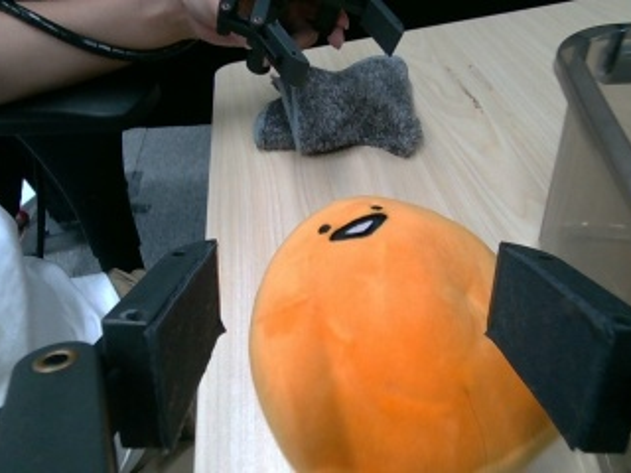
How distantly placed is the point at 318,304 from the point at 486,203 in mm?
208

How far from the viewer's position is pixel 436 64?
0.480 metres

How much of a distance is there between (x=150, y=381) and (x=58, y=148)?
0.474m

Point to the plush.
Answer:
(389,336)

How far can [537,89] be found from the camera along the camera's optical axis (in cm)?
42.1

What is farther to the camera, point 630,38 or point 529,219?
point 529,219

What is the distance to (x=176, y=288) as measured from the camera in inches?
3.06

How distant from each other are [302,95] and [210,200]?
124 millimetres

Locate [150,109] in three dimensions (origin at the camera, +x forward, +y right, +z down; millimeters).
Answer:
(422, -163, -126)

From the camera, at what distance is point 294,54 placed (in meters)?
0.281

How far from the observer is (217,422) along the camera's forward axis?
0.236 m

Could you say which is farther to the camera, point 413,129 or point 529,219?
point 413,129

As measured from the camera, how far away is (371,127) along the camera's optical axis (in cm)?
38.0

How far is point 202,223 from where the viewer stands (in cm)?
133.0

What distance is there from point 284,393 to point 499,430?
74 mm

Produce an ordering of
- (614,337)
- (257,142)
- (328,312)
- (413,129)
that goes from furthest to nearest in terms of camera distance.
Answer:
1. (257,142)
2. (413,129)
3. (328,312)
4. (614,337)

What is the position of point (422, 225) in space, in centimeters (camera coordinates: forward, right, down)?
(18.8, 4.7, -0.5)

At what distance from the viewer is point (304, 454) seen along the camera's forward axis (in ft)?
0.486
